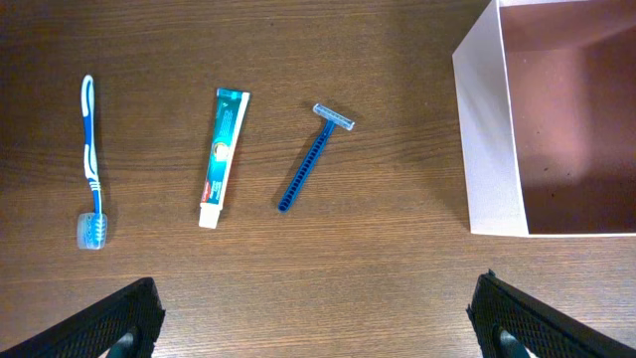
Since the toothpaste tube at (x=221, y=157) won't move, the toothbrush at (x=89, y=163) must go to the right in the image to meet it.
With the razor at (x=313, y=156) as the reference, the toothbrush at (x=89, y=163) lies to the left in the picture.
